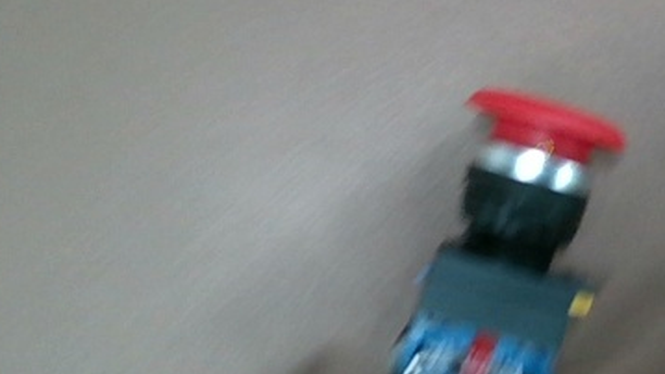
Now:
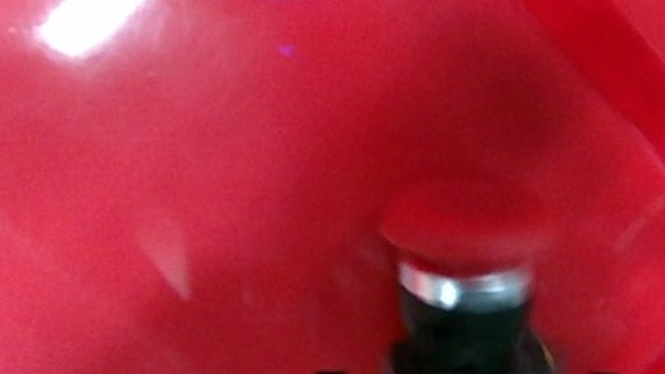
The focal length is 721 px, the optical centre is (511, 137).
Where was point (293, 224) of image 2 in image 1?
out of view
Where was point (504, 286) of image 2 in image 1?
moved
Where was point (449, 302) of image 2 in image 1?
moved
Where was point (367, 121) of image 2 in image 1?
out of view
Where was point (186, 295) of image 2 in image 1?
out of view
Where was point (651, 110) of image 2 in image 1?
out of view
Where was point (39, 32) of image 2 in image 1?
out of view
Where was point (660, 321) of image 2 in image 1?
out of view
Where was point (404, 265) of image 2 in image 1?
moved
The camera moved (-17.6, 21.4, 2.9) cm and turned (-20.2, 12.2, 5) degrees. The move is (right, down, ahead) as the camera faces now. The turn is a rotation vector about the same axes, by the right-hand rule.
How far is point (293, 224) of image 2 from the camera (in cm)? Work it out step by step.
Same point in image 1: out of view, so can't triangulate
Depth ~ 16.1 cm
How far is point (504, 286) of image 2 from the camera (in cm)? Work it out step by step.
Same point in image 1: it moved, so can't triangulate
Depth ~ 15.4 cm
